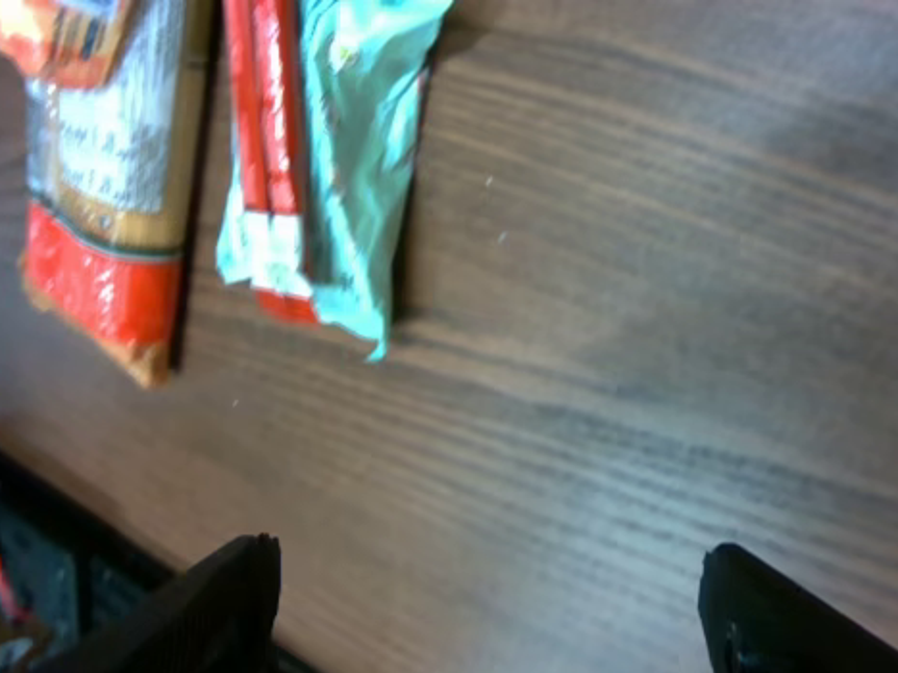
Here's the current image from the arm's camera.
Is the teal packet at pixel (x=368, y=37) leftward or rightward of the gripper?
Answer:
Going by the photo, left.
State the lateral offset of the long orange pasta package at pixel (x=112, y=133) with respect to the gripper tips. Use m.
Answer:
Estimate: 0.137 meters left.
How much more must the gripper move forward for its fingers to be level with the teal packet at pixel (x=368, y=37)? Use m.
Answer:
The teal packet at pixel (x=368, y=37) is 0.111 meters ahead.
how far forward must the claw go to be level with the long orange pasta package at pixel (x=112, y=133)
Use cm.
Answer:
Still 16.1 centimeters.
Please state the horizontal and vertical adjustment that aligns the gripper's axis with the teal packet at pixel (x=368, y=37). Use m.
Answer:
The in-plane displacement from the gripper axis to the teal packet at pixel (x=368, y=37) amounts to 0.033 meters left and 0.077 meters up.
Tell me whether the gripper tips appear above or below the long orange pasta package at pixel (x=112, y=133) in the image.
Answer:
In the image, the gripper tips are below the long orange pasta package at pixel (x=112, y=133).
